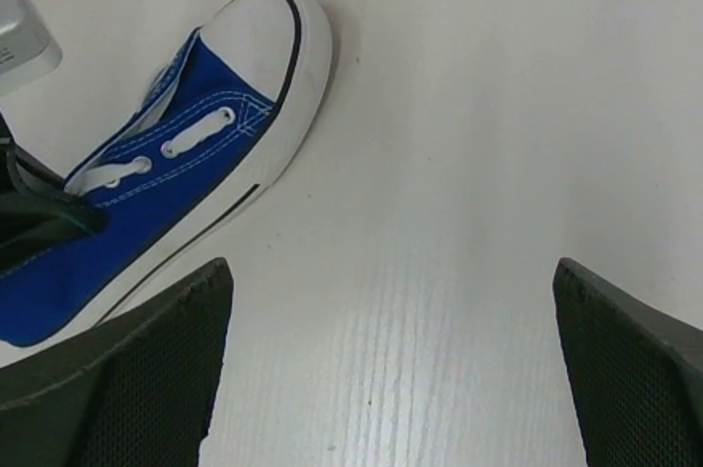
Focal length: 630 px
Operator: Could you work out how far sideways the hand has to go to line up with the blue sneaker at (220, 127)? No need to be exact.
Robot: 0.09 m left
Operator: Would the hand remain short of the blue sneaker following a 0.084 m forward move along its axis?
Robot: Yep
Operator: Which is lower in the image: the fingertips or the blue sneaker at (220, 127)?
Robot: The fingertips
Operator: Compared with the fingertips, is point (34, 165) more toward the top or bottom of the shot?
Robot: Top
